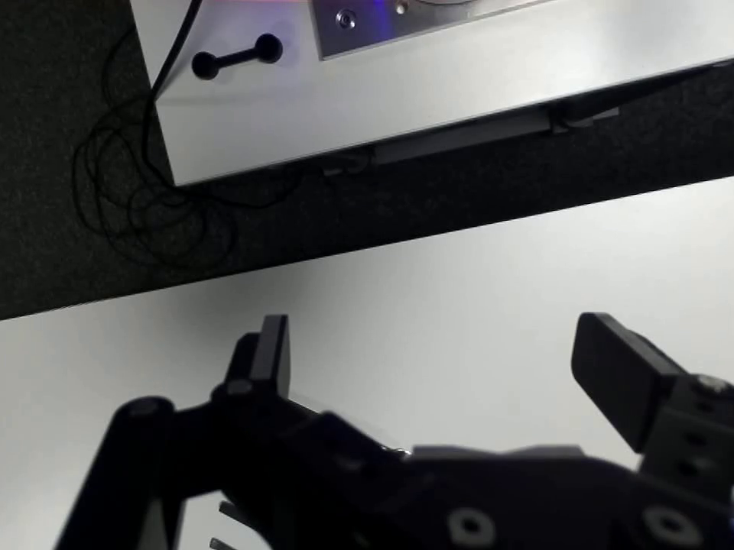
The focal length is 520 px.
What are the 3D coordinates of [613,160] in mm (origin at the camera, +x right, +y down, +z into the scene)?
(525, -245, 1163)

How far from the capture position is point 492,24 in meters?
0.451

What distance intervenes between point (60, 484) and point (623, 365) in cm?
71.3

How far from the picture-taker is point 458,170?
3.978ft

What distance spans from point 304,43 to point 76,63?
1149 millimetres

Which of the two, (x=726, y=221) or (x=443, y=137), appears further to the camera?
(x=443, y=137)

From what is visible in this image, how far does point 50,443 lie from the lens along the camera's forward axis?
2.054 feet

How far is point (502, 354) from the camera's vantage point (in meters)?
0.517

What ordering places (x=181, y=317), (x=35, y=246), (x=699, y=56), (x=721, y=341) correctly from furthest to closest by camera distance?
(x=35, y=246), (x=181, y=317), (x=721, y=341), (x=699, y=56)

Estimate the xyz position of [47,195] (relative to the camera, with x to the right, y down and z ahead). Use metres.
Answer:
(-0.889, -0.220, 1.393)

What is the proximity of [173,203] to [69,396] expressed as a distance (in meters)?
0.819

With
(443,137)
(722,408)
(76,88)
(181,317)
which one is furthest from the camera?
(76,88)

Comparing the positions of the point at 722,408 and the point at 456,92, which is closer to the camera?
the point at 722,408

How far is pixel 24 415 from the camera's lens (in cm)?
62.5

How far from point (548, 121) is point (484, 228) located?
2.336 feet

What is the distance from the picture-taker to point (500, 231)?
49.5cm

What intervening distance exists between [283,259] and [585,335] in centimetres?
119.0

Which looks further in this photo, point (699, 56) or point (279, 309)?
point (279, 309)

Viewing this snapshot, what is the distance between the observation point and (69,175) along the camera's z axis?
1373 millimetres

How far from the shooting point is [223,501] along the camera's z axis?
1.951 feet

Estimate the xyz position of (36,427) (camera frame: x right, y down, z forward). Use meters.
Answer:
(-0.413, 0.191, 0.625)

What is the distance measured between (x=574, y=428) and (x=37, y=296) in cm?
148.9

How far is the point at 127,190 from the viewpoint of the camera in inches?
53.32
